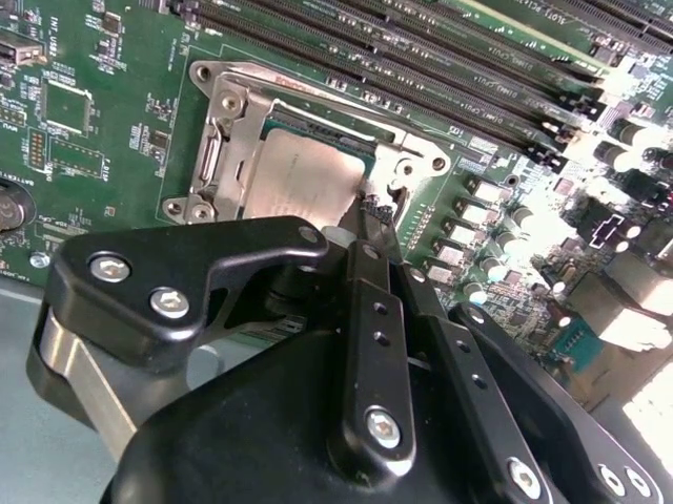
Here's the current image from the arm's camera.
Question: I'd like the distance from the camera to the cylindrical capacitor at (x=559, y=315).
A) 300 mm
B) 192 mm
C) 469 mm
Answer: B

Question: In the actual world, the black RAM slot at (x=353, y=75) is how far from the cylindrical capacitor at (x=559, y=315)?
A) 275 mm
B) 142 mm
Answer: B

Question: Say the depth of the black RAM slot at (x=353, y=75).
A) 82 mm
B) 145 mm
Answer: B

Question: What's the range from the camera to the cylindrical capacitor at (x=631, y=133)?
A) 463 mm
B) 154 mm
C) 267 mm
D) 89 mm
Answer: B

